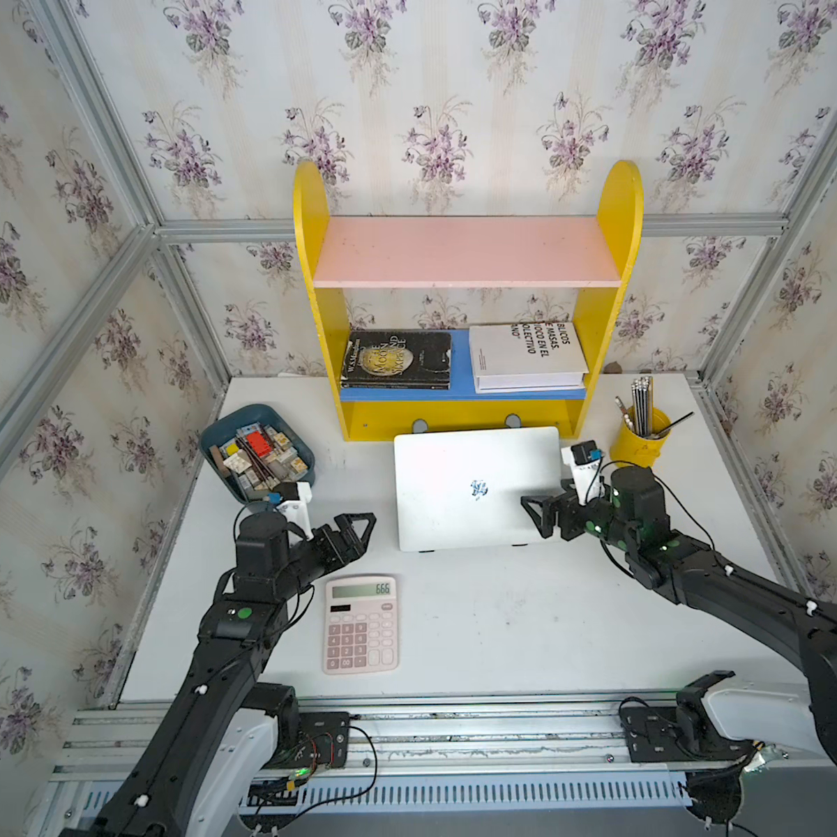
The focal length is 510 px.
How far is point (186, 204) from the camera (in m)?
0.948
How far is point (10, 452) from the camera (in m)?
0.619
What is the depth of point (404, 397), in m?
1.011
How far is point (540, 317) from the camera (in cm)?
116.2
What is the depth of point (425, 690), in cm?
79.2
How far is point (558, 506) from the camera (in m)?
0.771
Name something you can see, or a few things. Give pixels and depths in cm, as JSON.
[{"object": "yellow pink blue shelf", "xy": [343, 253], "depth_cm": 85.5}, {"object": "white paperback book", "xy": [502, 358], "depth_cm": 101.1}, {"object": "pink calculator", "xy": [360, 614], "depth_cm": 84.4}, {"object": "black book gold emblem", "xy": [373, 359], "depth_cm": 104.2}]
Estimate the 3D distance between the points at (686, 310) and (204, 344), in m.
1.092
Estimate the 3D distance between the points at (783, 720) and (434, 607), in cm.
51.5
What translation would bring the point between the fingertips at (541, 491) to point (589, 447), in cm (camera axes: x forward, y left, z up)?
-10.6, -5.2, 8.0
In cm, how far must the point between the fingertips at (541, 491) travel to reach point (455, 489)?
15.7
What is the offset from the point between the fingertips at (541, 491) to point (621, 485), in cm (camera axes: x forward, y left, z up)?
-18.8, -7.3, 3.3
